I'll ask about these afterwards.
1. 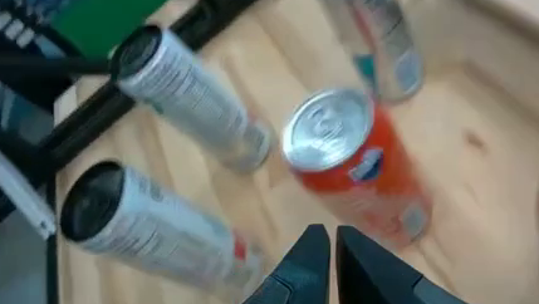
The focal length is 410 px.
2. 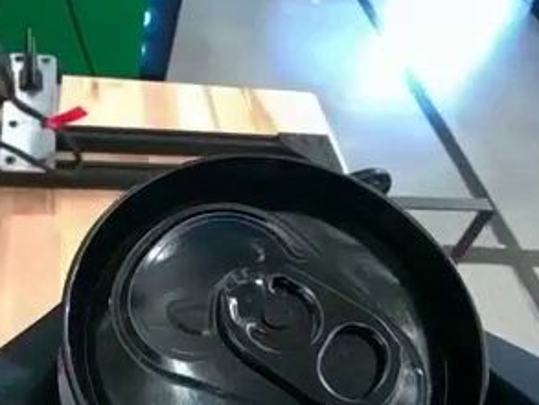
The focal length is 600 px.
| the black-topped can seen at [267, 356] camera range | 7.7 cm. |
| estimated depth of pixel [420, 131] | 240.8 cm. |
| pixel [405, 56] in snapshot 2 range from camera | 283.7 cm. |
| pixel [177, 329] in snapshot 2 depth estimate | 7.9 cm. |
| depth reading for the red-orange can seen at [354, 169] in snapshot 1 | 21.0 cm. |
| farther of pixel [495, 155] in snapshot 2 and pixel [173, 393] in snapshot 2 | Pixel [495, 155] in snapshot 2. |
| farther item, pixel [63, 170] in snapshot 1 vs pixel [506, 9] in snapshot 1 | Pixel [63, 170] in snapshot 1. |
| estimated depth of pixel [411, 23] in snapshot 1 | 39.7 cm. |
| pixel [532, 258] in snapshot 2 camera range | 202.1 cm. |
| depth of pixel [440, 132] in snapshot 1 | 32.0 cm. |
